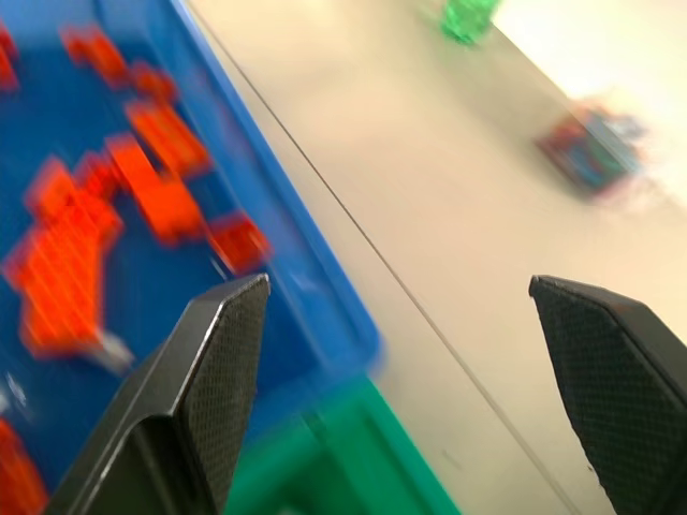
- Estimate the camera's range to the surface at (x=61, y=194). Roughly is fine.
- 26 cm.
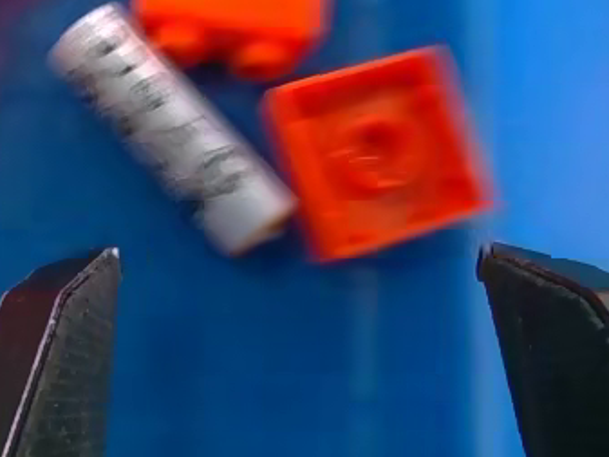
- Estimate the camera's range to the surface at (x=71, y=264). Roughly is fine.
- 9 cm.
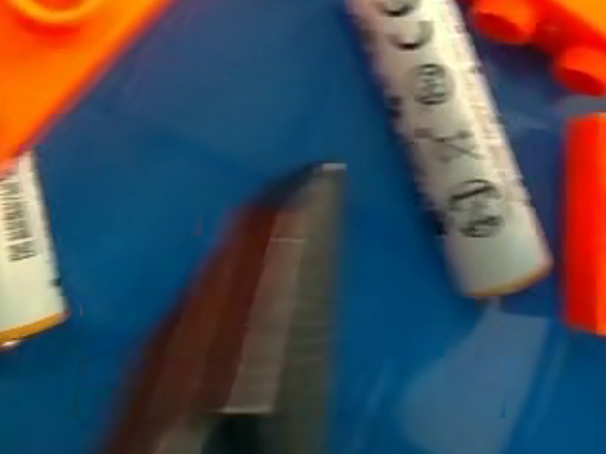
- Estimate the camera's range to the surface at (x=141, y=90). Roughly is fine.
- 10 cm.
